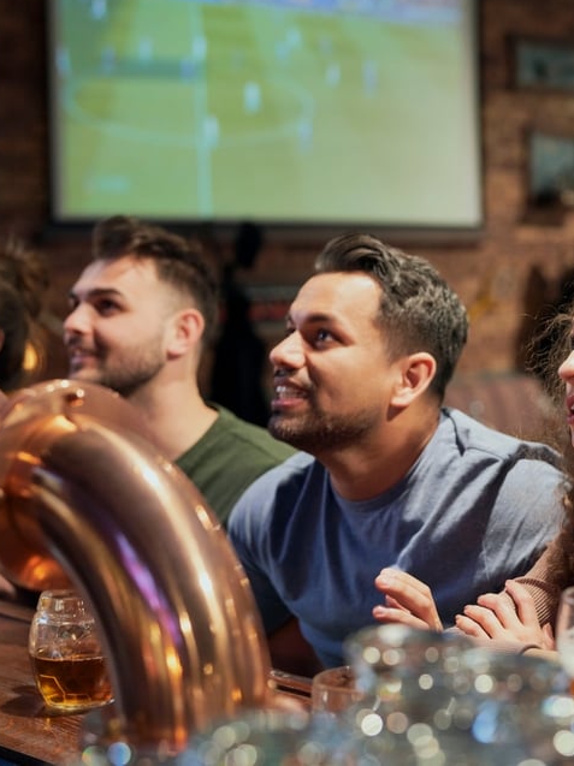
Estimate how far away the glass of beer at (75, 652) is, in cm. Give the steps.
Edges: (50, 591), (79, 712)
Physical size ~ 14.7 cm
Size in the image = sqrt((79 - 50)**2 + (712 - 591)**2) = 124 px
Focal length ~ 1360 px
Depth = focal length * physical size / size in the image = 1360 * 14.7 / 124 = 161.2 cm
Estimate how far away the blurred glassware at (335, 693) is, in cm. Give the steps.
Edges: (310, 695), (360, 695)
Physical size ~ 4.3 cm
Size in the image = 360 - 310 = 50 px
Depth = focal length * physical size / size in the image = 1360 * 4.3 / 50 = 117.0 cm
